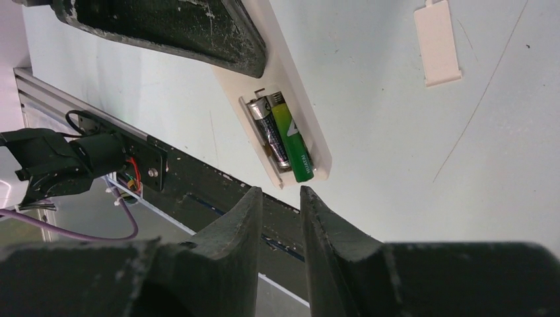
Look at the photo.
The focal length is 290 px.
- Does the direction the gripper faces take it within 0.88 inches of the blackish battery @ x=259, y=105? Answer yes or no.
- no
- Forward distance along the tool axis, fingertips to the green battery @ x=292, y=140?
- 19 millimeters
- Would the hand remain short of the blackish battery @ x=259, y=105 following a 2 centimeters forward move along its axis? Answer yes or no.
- yes
